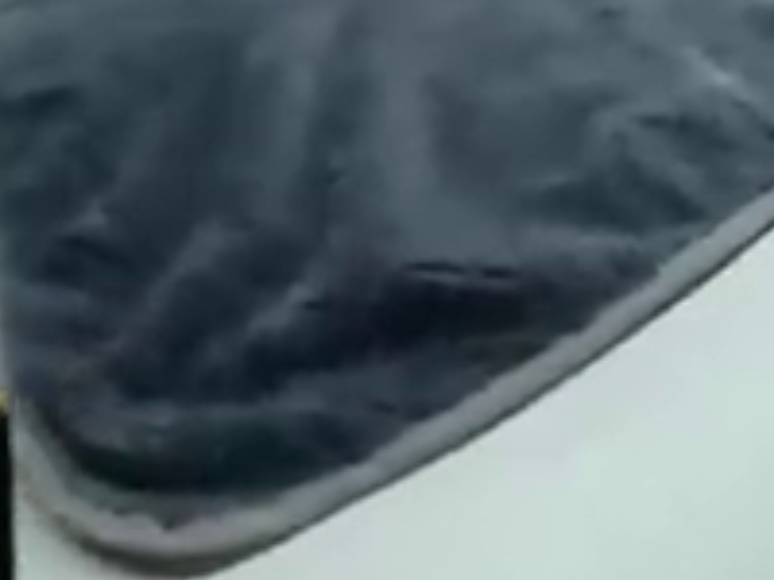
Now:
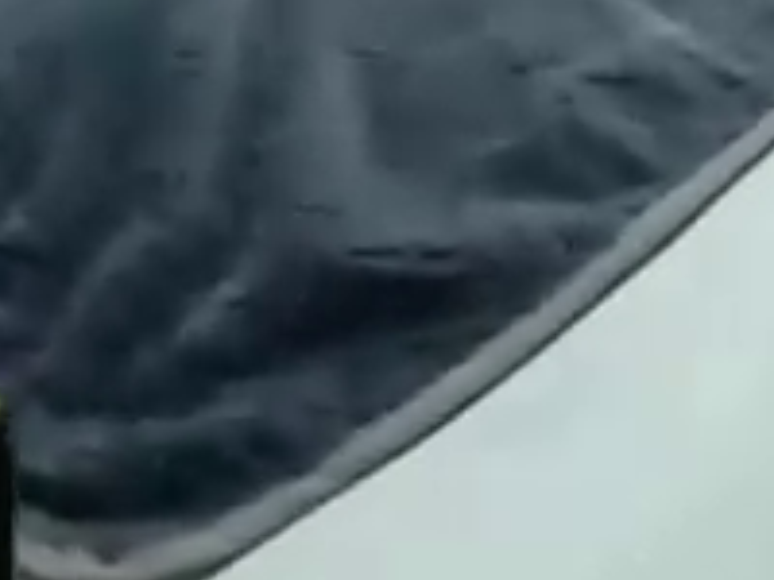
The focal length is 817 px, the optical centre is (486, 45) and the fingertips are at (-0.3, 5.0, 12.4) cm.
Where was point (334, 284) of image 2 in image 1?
[400, 293]
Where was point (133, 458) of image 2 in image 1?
[199, 439]
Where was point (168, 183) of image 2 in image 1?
[245, 192]
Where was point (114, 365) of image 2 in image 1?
[185, 354]
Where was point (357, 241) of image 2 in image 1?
[418, 256]
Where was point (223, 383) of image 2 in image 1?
[290, 376]
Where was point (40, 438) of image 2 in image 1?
[111, 417]
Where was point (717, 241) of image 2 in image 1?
[756, 280]
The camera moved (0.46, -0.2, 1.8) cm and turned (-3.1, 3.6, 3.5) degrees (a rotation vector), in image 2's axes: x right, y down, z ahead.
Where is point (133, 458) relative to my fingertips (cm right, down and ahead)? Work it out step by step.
In image 1: (199, 439)
Lens distortion: too large to triangulate
Depth ≈ 14.6 cm
Right of the camera ≈ -7.5 cm
Down from the camera ≈ 8.8 cm
From the fingertips = (right, down, depth) - fingertips = (-7.5, 8.8, 14.6) - (-0.3, 5.0, 12.4) = (-7.2, 3.8, 2.2) cm
If I closed now, would that point be between the fingertips? no
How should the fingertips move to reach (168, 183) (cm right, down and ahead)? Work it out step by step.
In image 1: (245, 192)
Lens distortion: too large to triangulate
Depth ≈ 22.1 cm
Right of the camera ≈ -9.2 cm
Down from the camera ≈ 4.0 cm
From the fingertips = (right, down, depth) - fingertips = (-9.2, 4.0, 22.1) - (-0.3, 5.0, 12.4) = (-8.9, -1.0, 9.7) cm
If I closed now, would that point be between the fingertips? no
